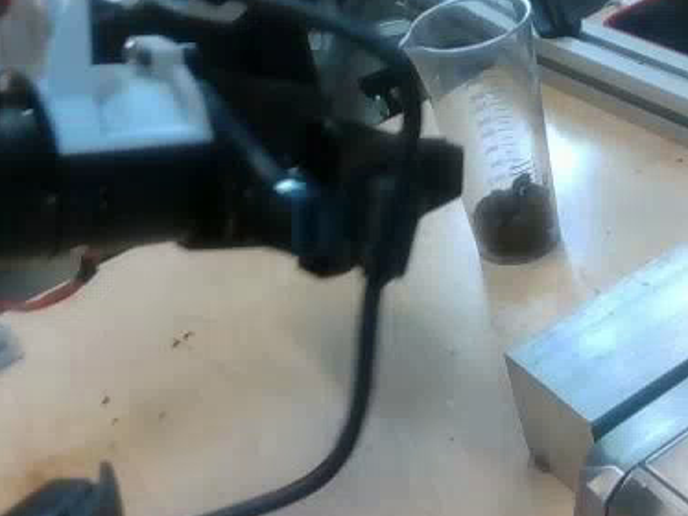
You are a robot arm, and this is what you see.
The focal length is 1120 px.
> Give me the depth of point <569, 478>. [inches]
The camera is 15.3 inches from point <569, 478>.
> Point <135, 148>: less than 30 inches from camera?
Yes
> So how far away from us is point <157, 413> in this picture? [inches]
I'd say 19.8 inches.
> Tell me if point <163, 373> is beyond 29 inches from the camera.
No
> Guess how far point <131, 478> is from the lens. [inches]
18.6 inches, roughly.
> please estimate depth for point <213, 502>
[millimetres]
Point <213, 502> sits about 447 millimetres away.
